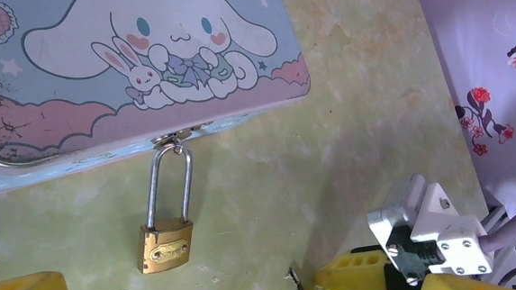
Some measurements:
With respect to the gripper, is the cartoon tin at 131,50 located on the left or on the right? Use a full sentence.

The cartoon tin at 131,50 is positioned to the gripper's left.

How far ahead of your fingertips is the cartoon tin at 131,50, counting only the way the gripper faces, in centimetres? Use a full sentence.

The gripper's remaining advance to be level with the cartoon tin at 131,50 is 7.7 centimetres.

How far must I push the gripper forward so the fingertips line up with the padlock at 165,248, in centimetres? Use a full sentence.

The along-axis distance from the fingertips to the padlock at 165,248 works out to 7.5 centimetres.

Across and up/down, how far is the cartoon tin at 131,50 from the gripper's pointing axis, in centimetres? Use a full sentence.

The in-plane displacement from the gripper axis to the cartoon tin at 131,50 amounts to 4.6 centimetres to the left and 4.1 centimetres up.

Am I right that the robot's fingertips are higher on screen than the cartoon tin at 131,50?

No.

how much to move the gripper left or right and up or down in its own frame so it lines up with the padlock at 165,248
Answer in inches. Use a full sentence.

To line the gripper up with the padlock at 165,248 in its own frame, it should move 1.7 inches to the left and 2.5 inches down.

